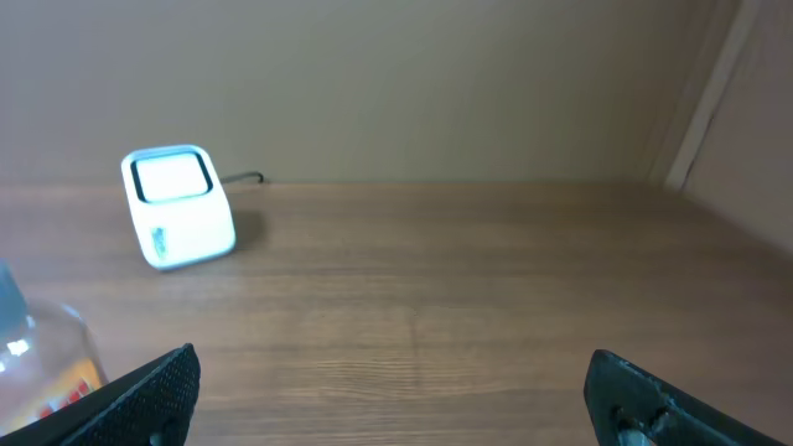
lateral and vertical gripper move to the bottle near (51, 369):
left: 5 inches, then down: 2 inches
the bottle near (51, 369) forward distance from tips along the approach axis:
2 inches
